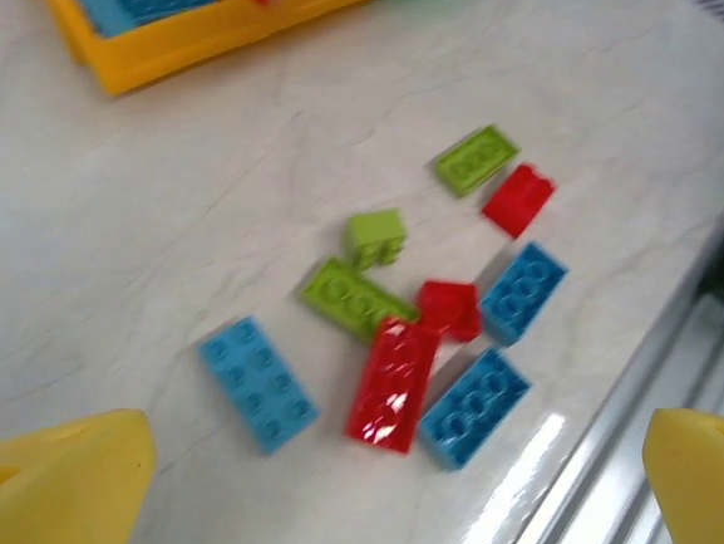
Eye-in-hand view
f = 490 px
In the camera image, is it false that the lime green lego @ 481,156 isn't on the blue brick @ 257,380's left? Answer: no
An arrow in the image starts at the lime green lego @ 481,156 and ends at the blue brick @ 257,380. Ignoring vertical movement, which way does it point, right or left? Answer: left
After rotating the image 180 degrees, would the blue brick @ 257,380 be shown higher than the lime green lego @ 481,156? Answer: yes
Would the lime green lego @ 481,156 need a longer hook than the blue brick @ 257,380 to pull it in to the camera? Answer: yes
